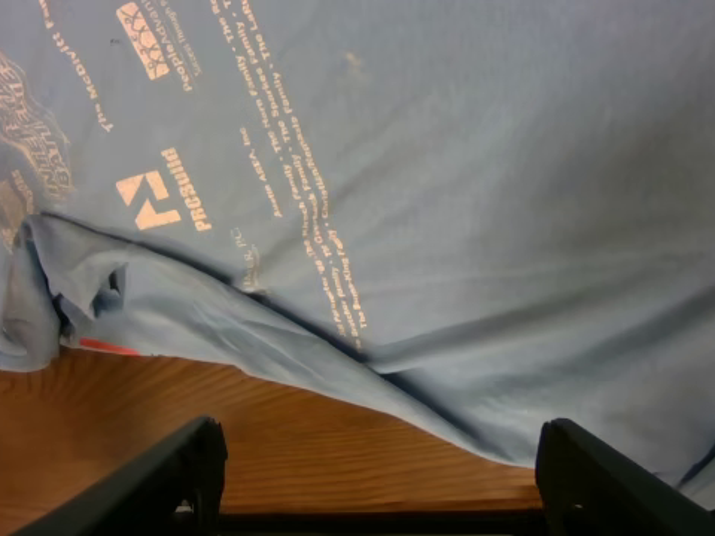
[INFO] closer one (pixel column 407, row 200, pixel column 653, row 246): pixel column 653, row 246
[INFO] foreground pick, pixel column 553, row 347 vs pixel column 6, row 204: pixel column 553, row 347
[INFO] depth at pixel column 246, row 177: 11.7 in
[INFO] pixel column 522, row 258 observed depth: 9.8 in
